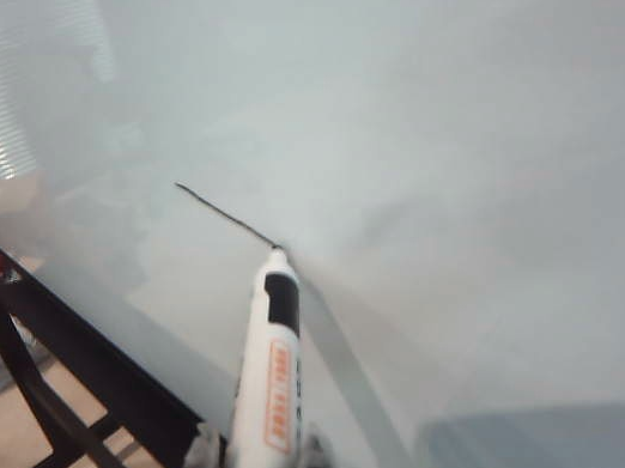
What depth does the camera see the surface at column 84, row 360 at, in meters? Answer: About 0.459 m.
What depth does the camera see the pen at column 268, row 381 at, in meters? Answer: About 0.114 m.
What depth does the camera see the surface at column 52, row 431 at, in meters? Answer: About 1.503 m.
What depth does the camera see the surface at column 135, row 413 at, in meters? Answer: About 0.402 m.
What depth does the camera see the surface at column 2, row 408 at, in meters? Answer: About 1.889 m.
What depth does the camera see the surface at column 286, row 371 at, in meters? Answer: About 0.119 m.
